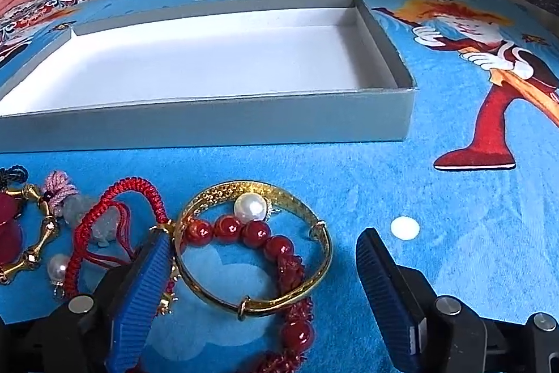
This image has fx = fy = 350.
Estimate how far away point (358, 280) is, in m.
0.121
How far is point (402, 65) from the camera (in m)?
0.180
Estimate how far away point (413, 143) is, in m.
0.177
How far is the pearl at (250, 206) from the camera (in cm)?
14.0
